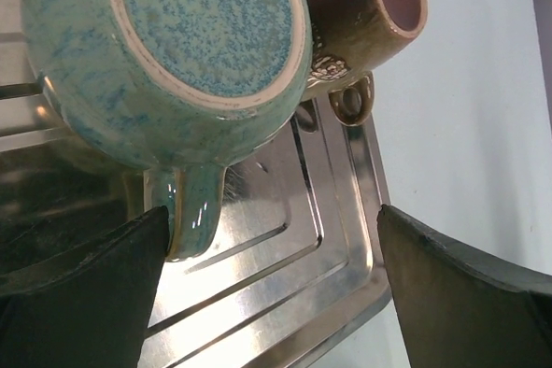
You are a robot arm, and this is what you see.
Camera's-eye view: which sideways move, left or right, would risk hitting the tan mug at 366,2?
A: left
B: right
B
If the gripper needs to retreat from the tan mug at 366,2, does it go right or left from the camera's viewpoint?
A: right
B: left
B
